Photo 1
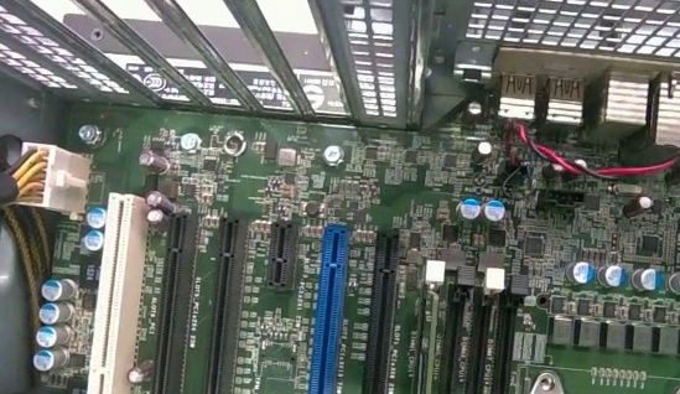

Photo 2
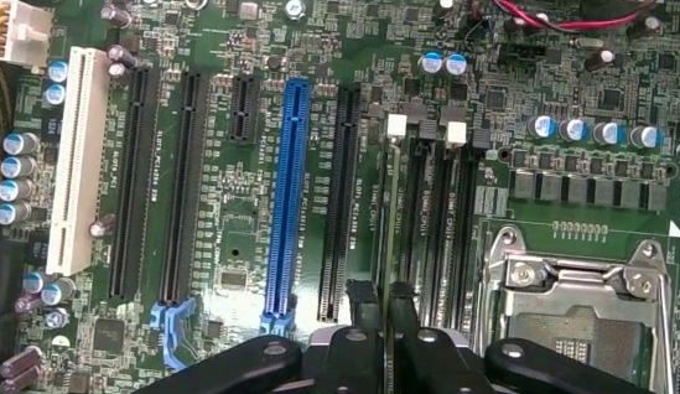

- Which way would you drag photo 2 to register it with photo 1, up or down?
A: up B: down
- B
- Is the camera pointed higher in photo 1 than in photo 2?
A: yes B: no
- A
